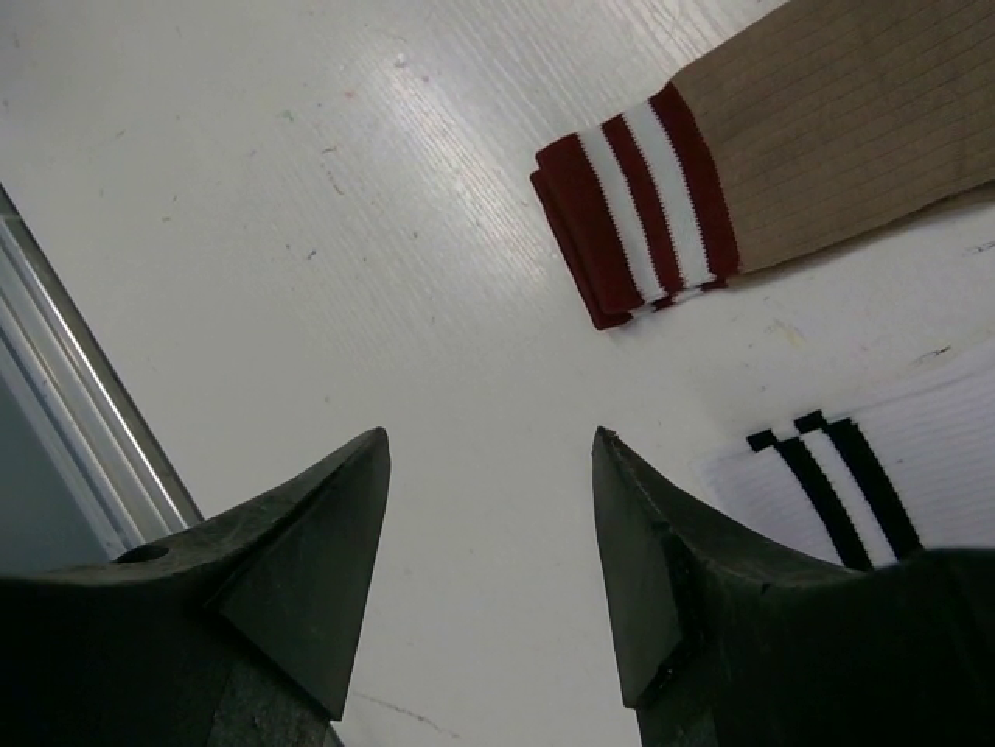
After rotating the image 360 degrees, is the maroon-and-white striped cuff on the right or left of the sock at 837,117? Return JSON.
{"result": "left"}
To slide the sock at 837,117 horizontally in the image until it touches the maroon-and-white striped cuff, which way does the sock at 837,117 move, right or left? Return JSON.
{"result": "left"}
